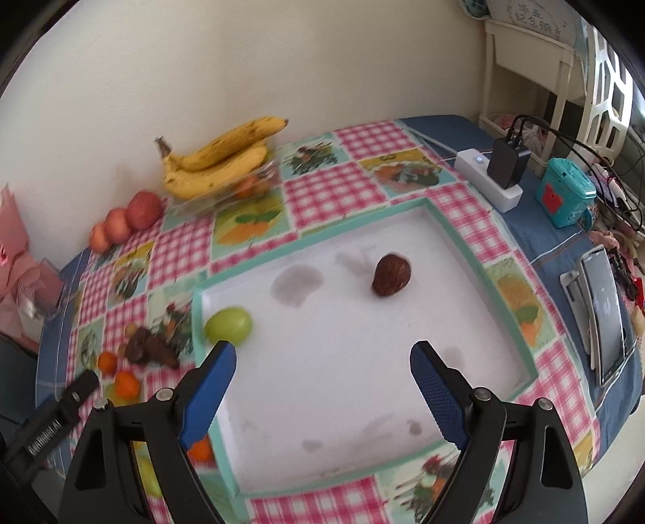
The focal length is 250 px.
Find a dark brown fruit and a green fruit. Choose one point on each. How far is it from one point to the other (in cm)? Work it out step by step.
Dark brown fruit: at (391, 275), depth ≈ 21.9 cm
Green fruit: at (229, 325), depth ≈ 21.7 cm
Offset across the image ≈ 15.7 cm
Depth offset = 21.9 - 21.7 = 0.2 cm
Distance = sqrt(offset across the image^2 + depth offset^2) = sqrt(15.7^2 + 0.2^2) = 15.7 cm
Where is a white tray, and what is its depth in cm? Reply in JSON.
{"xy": [497, 362], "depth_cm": 18.2}
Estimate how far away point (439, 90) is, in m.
0.38
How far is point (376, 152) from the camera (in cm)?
37.1
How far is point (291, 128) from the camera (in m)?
0.41
